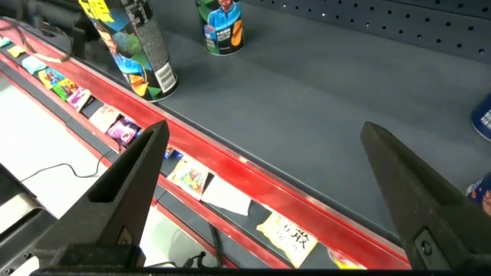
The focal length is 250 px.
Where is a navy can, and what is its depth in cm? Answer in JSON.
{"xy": [220, 11], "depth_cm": 33.5}
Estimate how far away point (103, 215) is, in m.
0.074
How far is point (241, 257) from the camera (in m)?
1.000
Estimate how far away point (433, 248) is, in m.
0.076
